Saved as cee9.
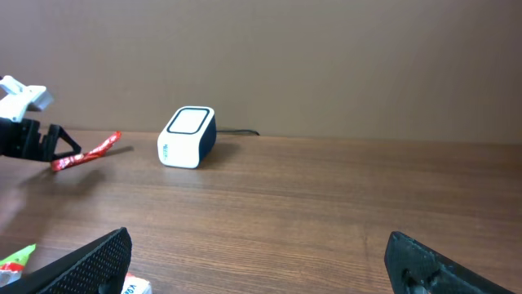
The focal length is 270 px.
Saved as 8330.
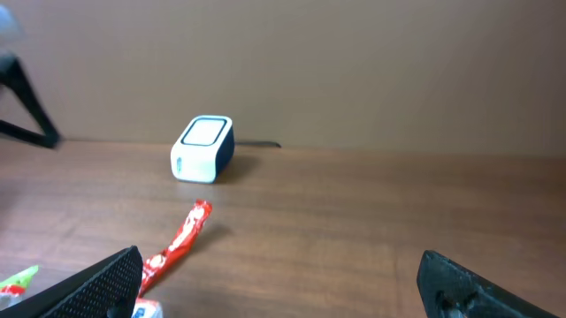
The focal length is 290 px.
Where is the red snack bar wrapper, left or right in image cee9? left
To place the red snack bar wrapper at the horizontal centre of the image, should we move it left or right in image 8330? right
